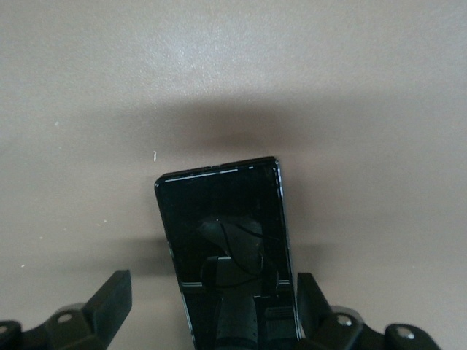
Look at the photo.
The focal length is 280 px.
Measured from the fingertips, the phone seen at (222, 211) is 4 centimeters away.
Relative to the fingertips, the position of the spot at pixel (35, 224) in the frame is higher.
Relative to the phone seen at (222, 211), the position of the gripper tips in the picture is lower.
